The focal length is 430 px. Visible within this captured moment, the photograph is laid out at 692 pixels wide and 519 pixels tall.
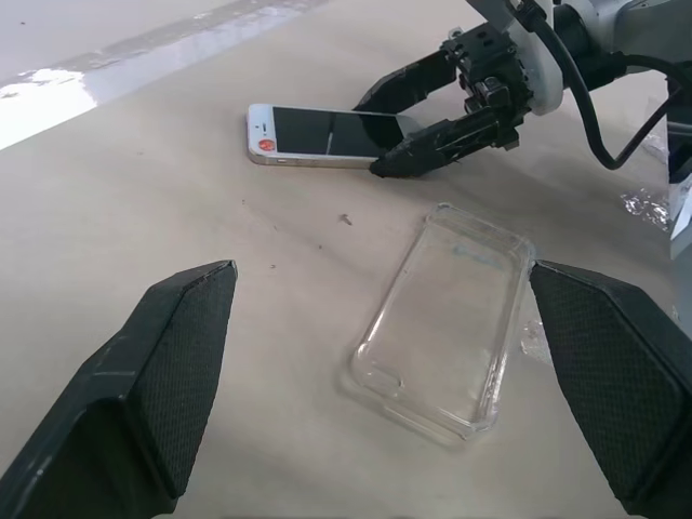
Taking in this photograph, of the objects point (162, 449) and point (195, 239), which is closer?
point (162, 449)

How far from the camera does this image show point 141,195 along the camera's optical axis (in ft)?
0.719

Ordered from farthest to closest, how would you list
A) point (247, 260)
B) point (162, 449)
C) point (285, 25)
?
point (285, 25)
point (247, 260)
point (162, 449)

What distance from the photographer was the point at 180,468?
0.069m

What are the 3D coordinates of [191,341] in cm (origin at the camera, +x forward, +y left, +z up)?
(7.5, 2.7, -1.4)

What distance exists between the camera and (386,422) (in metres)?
0.164

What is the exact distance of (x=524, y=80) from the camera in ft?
0.769

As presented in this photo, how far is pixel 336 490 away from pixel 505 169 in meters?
0.244

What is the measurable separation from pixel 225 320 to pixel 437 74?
0.257 metres

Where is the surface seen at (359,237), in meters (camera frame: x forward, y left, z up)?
(0.230, -0.007, 0.013)

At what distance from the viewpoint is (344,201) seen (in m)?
0.248

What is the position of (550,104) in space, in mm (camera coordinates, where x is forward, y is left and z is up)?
(235, -114, 88)

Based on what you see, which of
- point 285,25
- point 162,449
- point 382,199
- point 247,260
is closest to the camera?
point 162,449

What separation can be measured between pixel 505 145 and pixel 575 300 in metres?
0.201

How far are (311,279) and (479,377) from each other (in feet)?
0.289

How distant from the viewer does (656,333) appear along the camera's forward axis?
6.4cm

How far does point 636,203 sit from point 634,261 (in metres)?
0.069

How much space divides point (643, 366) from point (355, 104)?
287 millimetres

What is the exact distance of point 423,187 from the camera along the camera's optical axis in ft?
0.887

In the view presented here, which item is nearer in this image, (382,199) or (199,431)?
(199,431)

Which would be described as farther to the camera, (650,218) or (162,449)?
(650,218)

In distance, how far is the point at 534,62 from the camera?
0.737ft

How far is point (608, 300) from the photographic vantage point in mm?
72
